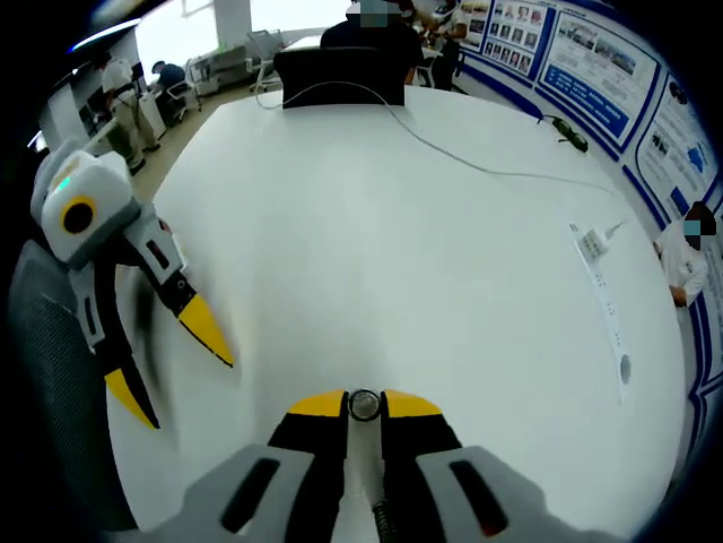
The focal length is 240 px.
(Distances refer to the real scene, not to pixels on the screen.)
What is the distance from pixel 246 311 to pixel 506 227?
0.26m

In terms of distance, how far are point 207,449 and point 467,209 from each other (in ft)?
1.05

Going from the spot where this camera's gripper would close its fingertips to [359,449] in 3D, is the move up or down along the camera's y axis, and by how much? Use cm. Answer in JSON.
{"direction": "down", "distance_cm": 4.7}

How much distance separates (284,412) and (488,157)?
39.2 cm

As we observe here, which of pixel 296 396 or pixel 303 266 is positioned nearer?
pixel 296 396

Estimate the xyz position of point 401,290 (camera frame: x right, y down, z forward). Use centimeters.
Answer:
(2.7, 0.8, 18.0)

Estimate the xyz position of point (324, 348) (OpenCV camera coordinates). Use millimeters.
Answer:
(-28, 47, 157)

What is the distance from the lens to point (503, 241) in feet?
0.69

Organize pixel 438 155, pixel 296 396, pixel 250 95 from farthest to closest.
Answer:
pixel 250 95
pixel 438 155
pixel 296 396

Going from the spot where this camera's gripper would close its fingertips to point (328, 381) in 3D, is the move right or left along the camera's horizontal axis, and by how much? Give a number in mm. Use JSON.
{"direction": "left", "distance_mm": 29}

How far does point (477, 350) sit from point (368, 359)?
82mm

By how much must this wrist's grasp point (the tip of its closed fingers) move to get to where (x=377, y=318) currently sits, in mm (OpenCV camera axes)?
(5, -34, 43)

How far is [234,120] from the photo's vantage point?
0.32m

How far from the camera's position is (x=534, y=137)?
382 millimetres

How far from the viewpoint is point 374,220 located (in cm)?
21.2

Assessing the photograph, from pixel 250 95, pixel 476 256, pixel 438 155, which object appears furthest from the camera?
pixel 250 95

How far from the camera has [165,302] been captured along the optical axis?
0.11 m

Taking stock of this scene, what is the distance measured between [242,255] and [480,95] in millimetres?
3492

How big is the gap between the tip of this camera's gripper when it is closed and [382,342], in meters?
0.04

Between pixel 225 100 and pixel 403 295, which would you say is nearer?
pixel 403 295

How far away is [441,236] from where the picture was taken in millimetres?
207

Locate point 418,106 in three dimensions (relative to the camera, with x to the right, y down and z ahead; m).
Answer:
(0.101, -0.331, 0.361)

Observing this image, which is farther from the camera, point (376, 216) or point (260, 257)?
point (376, 216)

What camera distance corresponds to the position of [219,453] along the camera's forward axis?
0.11 meters

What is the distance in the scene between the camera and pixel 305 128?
295 millimetres

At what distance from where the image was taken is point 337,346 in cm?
15.8

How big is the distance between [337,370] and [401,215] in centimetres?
14.7
